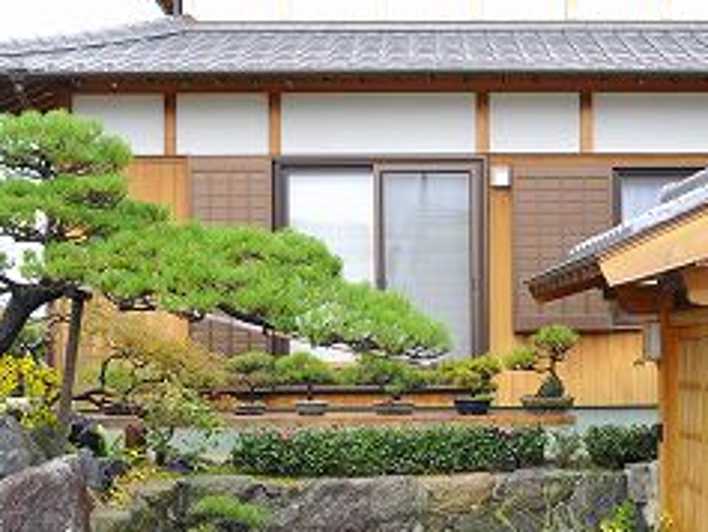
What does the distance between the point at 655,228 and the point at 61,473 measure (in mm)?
3482

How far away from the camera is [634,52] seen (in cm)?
1055

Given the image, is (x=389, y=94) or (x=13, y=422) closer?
(x=13, y=422)

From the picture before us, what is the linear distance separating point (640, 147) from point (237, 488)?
17.7 ft

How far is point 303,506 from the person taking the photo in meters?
8.09

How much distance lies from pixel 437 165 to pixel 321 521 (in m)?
4.01

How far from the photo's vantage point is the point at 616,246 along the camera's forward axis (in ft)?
18.6

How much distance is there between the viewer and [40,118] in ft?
19.7

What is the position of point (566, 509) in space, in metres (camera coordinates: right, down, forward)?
(1.73, 1.98, 8.07)

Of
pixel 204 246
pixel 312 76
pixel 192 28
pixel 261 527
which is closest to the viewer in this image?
pixel 204 246

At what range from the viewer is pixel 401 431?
27.9ft

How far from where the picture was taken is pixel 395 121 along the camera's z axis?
10477 mm

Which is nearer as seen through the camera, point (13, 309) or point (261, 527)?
point (13, 309)

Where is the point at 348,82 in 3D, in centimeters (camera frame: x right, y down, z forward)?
(-4, -182, 1025)

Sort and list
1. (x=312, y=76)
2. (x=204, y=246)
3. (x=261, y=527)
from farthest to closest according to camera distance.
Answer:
(x=312, y=76)
(x=261, y=527)
(x=204, y=246)

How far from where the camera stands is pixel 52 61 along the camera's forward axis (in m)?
10.3

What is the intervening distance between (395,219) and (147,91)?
2769 mm

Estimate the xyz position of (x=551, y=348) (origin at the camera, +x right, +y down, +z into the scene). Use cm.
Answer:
(179, 74, 907)

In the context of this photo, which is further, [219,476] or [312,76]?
[312,76]

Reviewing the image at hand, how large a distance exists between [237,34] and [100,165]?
19.0ft

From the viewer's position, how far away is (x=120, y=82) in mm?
10185

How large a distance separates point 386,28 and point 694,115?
361 cm

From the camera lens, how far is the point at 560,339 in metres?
8.95
